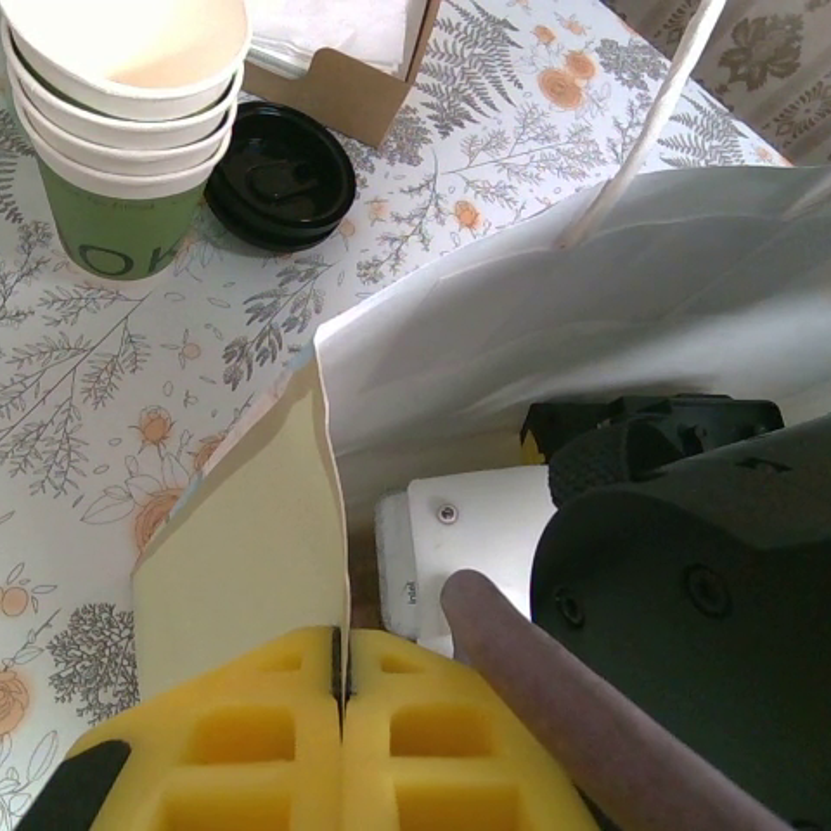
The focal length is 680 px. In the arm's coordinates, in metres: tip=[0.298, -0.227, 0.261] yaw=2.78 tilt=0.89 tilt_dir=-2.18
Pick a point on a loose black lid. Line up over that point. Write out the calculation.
Loose black lid: at (279, 173)
Spot straight below the gripper: (183, 692)
Offset right in the image: about 0.032 m
Offset up in the image: about 0.286 m
Image right, in the arm's axes = (cos(yaw), sin(yaw)) = (cos(2.78), sin(2.78)) = (-0.935, 0.354)
Image up, in the arm's axes = (-sin(yaw), cos(yaw)) = (-0.354, -0.935)
Move = offset right * image right + offset up * image up = 0.032 * (-0.935, 0.354) + 0.286 * (-0.354, -0.935) = (-0.131, -0.256) m
Target = tip + move = (0.298, -0.227) + (-0.131, -0.256) = (0.167, -0.483) m
Distance to move = sqrt((-0.131)^2 + (-0.256)^2) = 0.288 m
Already lined up (within 0.02 m)? 0.288 >= 0.02, so no
